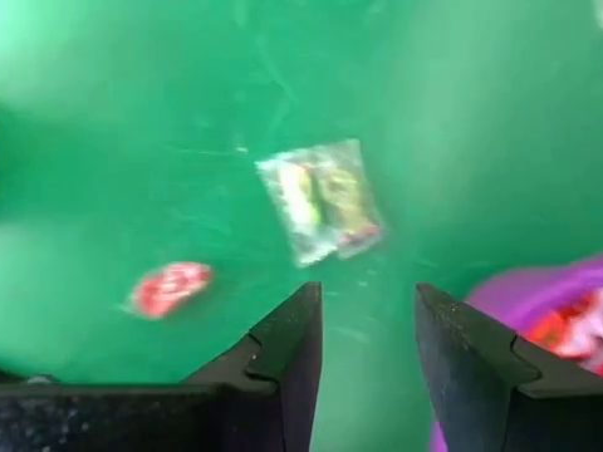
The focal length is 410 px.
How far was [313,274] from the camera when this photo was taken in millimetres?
285

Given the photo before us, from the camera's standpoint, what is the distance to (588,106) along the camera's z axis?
250mm

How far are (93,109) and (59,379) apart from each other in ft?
0.67

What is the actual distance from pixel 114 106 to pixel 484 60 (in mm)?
254

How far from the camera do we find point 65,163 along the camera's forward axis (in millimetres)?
305

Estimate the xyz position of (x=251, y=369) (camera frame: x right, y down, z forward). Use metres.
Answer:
(-0.007, 0.022, 0.062)

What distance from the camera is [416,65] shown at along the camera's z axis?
264mm

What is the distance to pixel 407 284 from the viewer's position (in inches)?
10.88

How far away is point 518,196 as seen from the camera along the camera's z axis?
261 mm

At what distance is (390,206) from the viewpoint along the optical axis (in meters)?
0.27

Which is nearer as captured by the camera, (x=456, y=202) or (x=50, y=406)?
(x=50, y=406)

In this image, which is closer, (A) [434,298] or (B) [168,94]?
(A) [434,298]

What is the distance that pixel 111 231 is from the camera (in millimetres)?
304

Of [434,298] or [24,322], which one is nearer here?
[434,298]

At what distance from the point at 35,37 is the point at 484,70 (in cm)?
31.1

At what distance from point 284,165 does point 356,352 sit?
14.0 centimetres

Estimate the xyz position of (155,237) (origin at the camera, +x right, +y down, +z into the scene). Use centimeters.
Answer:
(-10.4, 0.9, 30.0)
